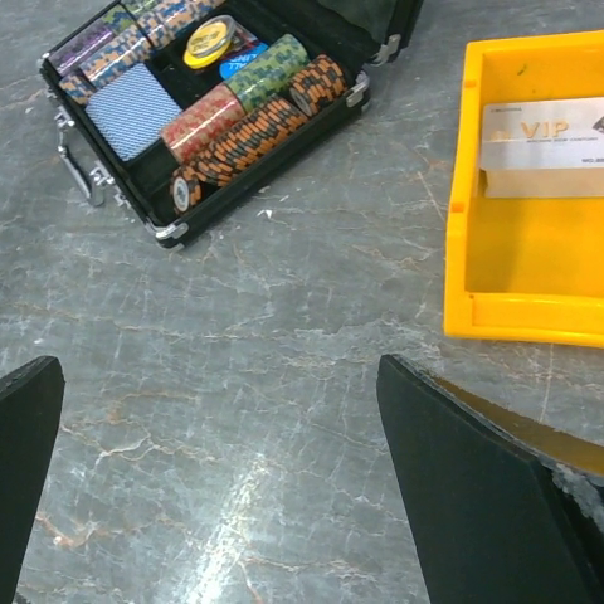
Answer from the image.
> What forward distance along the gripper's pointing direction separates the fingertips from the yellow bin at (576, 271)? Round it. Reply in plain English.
Depth-wise, along the approach, the yellow bin at (576, 271) lies in front of the fingers by 15 cm.
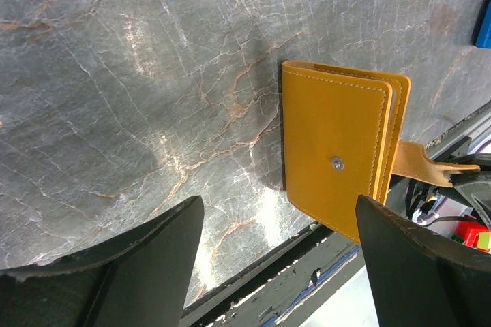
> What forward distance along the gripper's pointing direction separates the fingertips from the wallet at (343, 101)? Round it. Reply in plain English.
Depth-wise, along the approach, the wallet at (343, 101) lies in front of the fingers by 5 cm.
